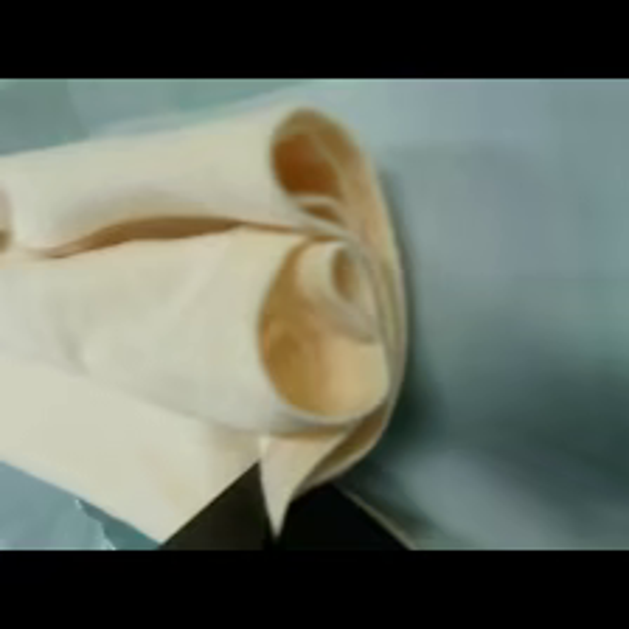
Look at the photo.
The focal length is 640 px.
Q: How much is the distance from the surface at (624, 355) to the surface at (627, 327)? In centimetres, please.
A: 0.6 cm.
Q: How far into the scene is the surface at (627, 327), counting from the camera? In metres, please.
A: 0.110 m.
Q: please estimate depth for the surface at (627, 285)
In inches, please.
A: 4.2 in.
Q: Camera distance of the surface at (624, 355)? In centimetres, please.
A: 11.3 cm.
